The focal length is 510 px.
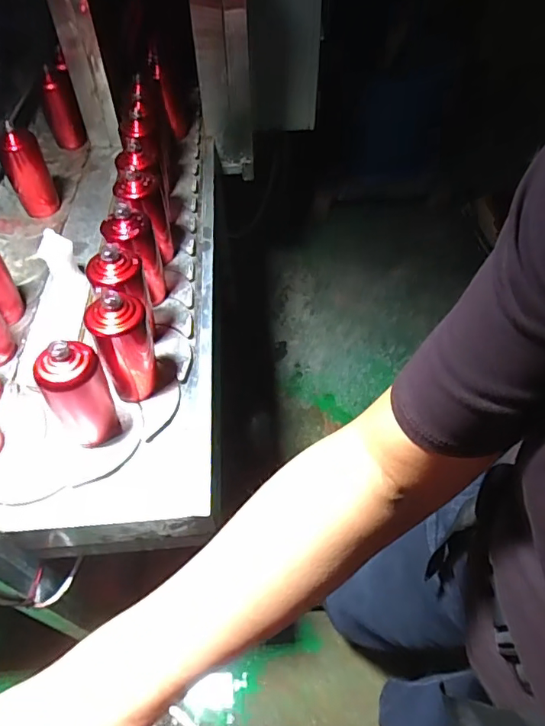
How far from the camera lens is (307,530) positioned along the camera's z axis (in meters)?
0.32

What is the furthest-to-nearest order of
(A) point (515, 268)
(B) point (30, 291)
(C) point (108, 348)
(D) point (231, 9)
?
1. (D) point (231, 9)
2. (B) point (30, 291)
3. (C) point (108, 348)
4. (A) point (515, 268)

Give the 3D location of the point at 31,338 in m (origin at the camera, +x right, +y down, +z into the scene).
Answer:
(-0.437, -0.046, 0.932)

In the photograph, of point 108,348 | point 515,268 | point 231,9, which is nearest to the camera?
point 515,268

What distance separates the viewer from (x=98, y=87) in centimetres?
125.9

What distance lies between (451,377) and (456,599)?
0.42m

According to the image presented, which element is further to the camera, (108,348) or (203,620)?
(108,348)

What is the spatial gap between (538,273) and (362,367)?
1643mm

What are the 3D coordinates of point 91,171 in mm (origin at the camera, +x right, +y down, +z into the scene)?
(-482, -514, 1350)

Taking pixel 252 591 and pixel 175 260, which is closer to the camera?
pixel 252 591

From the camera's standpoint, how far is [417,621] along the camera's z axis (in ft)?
2.27

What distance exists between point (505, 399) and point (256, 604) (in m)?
0.18

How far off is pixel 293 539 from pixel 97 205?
42.95 inches

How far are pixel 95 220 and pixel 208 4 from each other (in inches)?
29.41

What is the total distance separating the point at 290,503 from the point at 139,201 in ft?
2.49

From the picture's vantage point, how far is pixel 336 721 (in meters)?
1.12

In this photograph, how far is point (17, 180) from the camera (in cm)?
115.7

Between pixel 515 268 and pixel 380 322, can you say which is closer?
pixel 515 268

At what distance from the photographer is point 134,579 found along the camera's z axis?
88.4cm

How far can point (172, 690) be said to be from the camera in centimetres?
29.5

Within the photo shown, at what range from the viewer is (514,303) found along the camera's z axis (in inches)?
8.87

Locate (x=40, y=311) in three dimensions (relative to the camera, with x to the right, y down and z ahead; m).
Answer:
(-0.437, -0.098, 0.965)

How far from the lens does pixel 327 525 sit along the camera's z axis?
31.4 cm
